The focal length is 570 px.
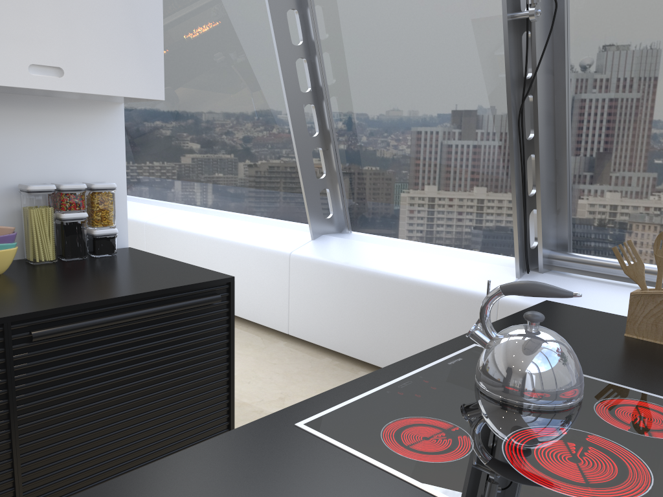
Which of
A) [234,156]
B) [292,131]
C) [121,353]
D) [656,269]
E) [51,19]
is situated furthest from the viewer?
[234,156]

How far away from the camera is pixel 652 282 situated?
107 inches

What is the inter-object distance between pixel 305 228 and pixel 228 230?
65cm

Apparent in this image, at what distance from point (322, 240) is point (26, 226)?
81.8 inches

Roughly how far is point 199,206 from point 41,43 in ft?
11.5

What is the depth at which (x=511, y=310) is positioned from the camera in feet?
9.28

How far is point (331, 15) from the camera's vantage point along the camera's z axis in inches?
140

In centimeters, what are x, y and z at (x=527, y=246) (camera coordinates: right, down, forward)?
(102, -1, 298)

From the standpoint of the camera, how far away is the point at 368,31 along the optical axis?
11.2 ft

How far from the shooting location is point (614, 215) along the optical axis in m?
2.85

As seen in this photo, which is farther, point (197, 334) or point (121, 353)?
point (197, 334)

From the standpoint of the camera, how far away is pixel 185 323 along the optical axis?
6.75ft

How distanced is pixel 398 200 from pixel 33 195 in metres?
2.22

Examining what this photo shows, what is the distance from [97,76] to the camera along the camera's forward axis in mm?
2165

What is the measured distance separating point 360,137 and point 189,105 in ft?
6.30

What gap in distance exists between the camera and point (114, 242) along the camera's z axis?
2495 mm

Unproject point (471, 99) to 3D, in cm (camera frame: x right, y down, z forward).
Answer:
(77, -81, 314)

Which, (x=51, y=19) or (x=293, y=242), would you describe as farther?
(x=293, y=242)

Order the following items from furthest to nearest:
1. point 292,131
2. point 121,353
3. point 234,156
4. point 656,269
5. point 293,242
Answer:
1. point 234,156
2. point 293,242
3. point 292,131
4. point 656,269
5. point 121,353

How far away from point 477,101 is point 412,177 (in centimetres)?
67

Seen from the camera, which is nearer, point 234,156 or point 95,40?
point 95,40

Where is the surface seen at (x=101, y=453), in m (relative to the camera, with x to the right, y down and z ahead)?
(-0.76, 0.67, 1.89)

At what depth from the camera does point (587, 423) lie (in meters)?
1.07
